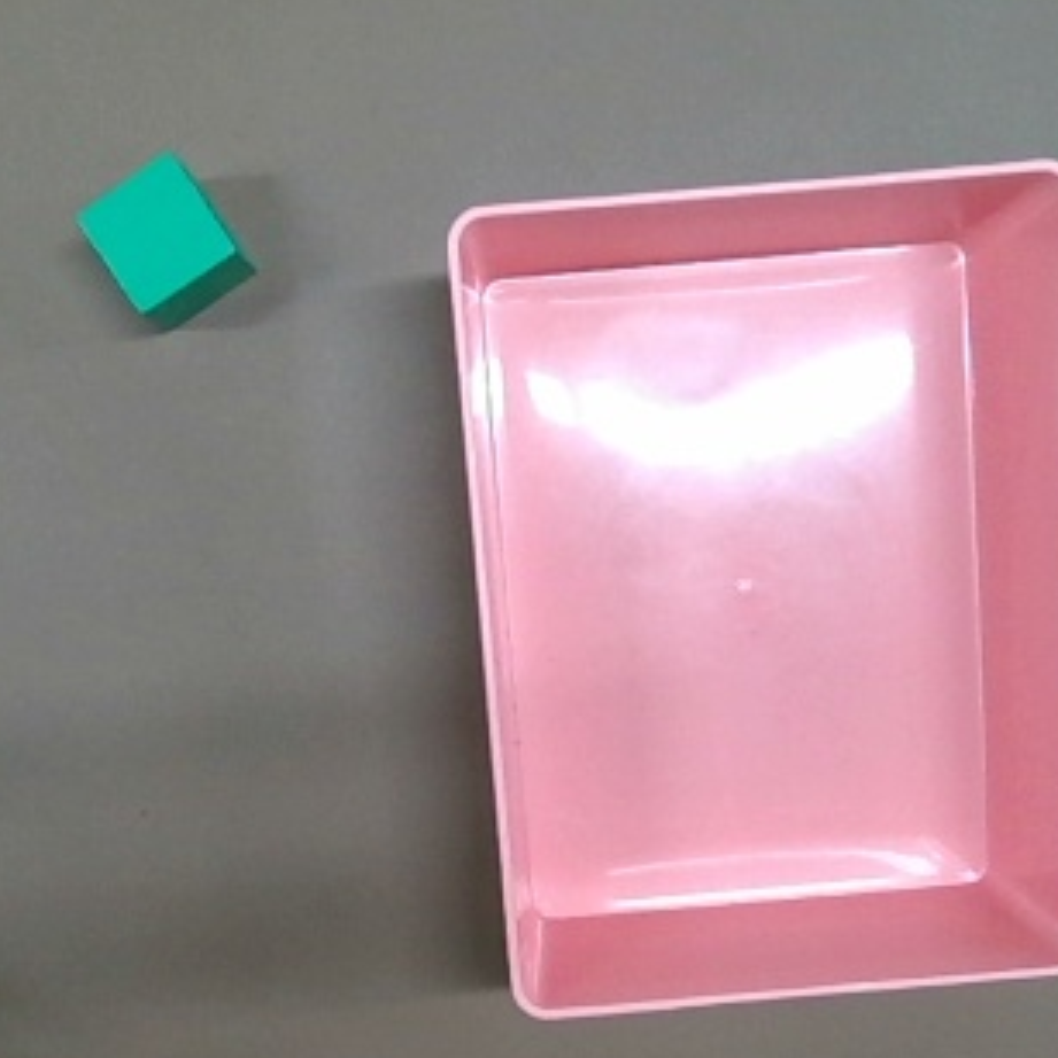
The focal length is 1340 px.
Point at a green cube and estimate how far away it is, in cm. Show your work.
Position in the image: (153, 225)
Opposite edges: (124, 184), (208, 306)
Apparent size = sqrt((208 - 124)**2 + (306 - 184)**2) = 148 px
Real size ~ 5.9 cm
Distance = focal length * real size / apparent size = 1340 * 5.9 / 148 = 53.4 cm
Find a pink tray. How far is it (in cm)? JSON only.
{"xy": [773, 422], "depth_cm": 60.4}
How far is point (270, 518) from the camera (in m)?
0.612
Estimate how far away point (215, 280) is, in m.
0.570
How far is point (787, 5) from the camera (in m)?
0.579
